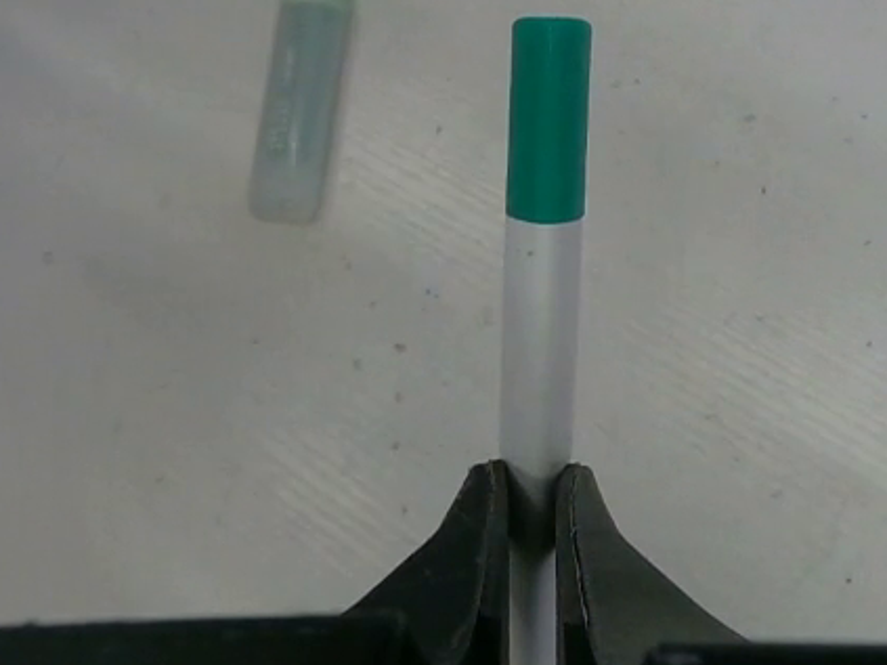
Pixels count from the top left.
Measure the width of the teal cap @ (x=552, y=49) from the image. Use mm.
=> 11 millimetres
What is the maximum extent of the teal cap @ (x=552, y=49)? Use mm.
=> Maybe 29 millimetres.
Find the depth of the teal cap @ (x=552, y=49). Use mm.
=> I'd say 117 millimetres.
